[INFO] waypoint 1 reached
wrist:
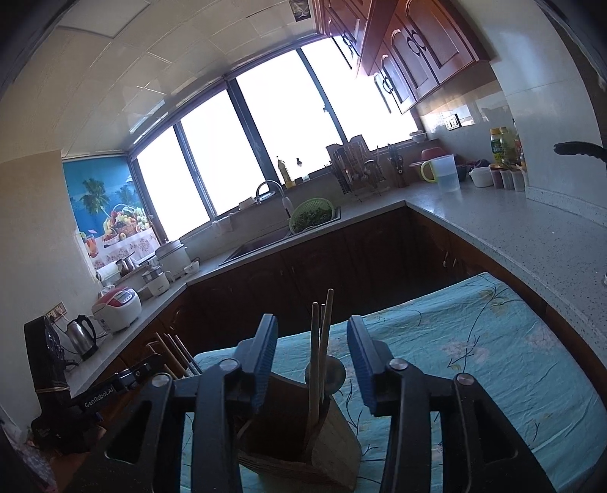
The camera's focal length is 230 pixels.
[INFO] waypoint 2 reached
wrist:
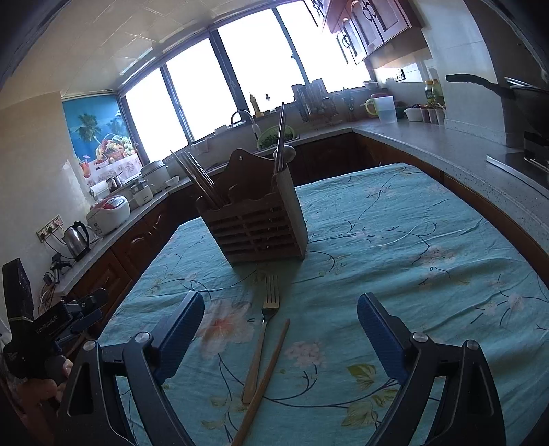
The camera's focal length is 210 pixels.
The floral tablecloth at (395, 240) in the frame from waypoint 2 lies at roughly two hundred seventy-seven millimetres from the camera.
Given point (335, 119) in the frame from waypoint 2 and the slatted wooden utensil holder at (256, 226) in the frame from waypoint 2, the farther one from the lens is point (335, 119) in the frame from waypoint 2.
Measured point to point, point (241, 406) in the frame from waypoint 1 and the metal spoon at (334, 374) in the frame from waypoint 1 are one hundred thirty millimetres apart.
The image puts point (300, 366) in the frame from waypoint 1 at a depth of three hundred eighty millimetres.
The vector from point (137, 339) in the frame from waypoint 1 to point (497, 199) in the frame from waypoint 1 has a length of one thousand six hundred sixty-seven millimetres.
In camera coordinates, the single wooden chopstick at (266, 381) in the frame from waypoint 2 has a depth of one hundred seventy millimetres.
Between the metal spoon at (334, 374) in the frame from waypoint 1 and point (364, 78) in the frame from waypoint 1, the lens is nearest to the metal spoon at (334, 374) in the frame from waypoint 1.
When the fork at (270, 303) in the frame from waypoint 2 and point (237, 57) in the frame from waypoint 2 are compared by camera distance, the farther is point (237, 57) in the frame from waypoint 2.
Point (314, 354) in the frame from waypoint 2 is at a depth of one hundred eighty-three millimetres.
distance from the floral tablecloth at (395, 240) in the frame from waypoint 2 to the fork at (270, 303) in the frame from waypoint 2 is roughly one hundred ninety-nine millimetres
